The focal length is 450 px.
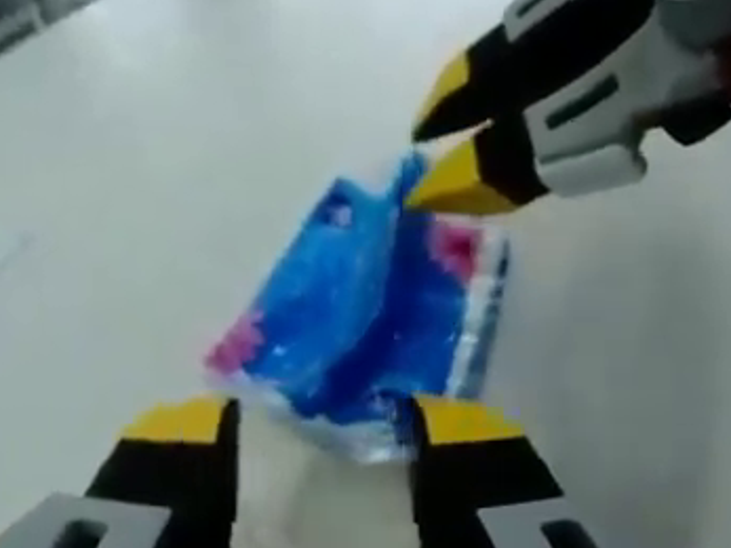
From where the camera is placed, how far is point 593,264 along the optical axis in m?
0.223

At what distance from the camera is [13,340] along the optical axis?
0.198 meters

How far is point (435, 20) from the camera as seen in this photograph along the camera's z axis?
44.3 centimetres

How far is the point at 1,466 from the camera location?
152 mm

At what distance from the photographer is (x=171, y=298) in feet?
0.721

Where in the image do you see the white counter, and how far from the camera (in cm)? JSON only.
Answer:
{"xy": [49, 243], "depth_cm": 24.6}

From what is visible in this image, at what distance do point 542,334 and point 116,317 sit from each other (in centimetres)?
21.4

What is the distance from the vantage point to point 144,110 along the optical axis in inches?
13.60

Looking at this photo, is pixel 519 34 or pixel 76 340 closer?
pixel 519 34

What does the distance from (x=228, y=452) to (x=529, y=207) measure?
221mm

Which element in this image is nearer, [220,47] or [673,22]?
[673,22]

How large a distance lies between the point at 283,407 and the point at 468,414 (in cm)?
7.1

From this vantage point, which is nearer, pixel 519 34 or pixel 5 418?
pixel 519 34

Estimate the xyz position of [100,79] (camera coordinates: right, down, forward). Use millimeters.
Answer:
(-298, -213, 405)

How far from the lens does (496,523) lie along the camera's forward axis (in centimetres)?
6.7

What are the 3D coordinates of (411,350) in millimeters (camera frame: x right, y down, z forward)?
(20, 34, 193)

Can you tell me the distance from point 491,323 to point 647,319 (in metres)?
0.087

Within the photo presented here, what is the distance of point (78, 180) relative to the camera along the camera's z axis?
0.944ft
